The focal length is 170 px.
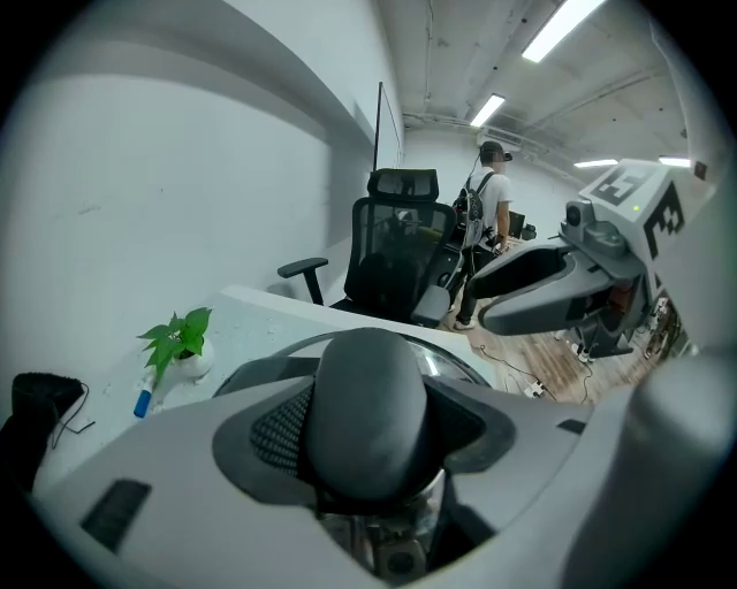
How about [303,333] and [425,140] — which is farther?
[425,140]

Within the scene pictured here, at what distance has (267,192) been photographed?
553 mm

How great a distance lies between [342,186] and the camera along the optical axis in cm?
116.9

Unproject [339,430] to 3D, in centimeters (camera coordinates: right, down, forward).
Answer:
(-1.4, 6.9, 7.2)

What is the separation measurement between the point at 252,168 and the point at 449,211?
77.6cm

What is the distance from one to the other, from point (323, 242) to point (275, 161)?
569 millimetres

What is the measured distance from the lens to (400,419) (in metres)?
0.077

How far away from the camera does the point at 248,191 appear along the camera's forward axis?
46.9 centimetres

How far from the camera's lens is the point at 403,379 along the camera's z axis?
0.095 meters

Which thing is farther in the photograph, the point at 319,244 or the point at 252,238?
the point at 319,244

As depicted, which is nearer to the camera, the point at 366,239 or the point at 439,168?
the point at 366,239

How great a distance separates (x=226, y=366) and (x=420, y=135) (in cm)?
513.1

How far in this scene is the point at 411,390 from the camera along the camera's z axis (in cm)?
9.1

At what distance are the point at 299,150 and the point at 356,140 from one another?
77.0 cm

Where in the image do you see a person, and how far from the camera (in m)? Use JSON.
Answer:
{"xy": [491, 219], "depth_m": 0.991}

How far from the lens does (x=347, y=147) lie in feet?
3.510

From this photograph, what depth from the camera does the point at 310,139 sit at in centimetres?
68.0

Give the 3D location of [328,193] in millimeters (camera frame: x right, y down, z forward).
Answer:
(-244, -630, 1001)
